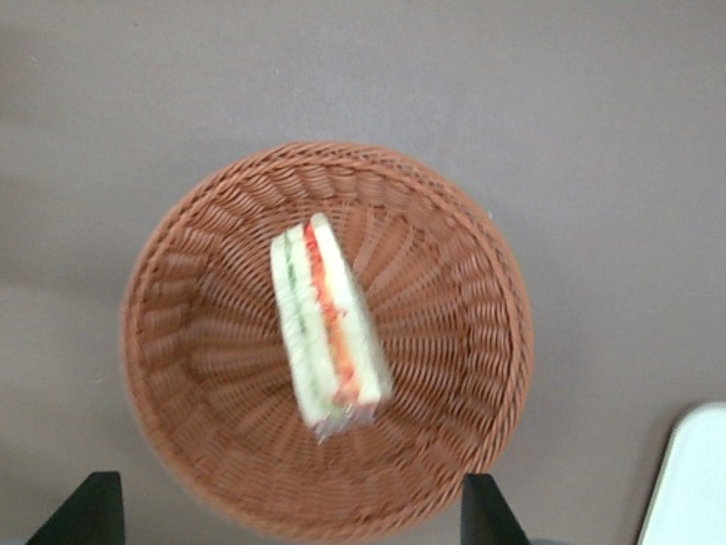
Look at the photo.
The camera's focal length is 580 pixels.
Report the depth value at the surface at (490, 187). I need it in inches. Roughly is fine. Number only.

18

Say which is more distant from the camera: the sandwich or the surface at (83, 401).

surface at (83, 401)

